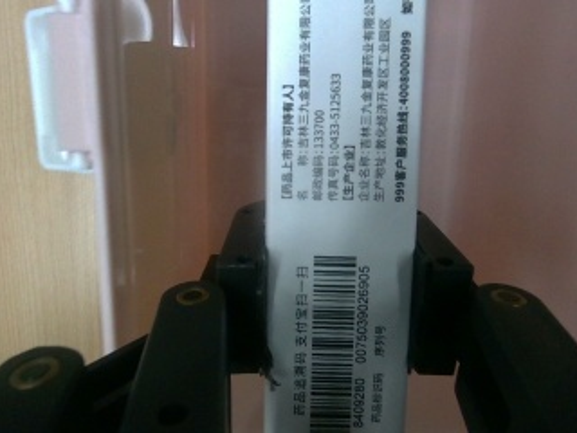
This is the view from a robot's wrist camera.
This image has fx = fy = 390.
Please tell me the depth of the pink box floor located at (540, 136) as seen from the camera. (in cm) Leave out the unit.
21.7
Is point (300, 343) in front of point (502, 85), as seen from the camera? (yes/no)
Yes.
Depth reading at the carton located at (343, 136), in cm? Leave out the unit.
8.0
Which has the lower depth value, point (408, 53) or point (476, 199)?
point (408, 53)
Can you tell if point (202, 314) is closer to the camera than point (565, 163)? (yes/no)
Yes.
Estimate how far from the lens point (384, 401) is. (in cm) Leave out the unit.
8.8
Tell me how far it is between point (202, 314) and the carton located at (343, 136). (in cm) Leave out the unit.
4.4
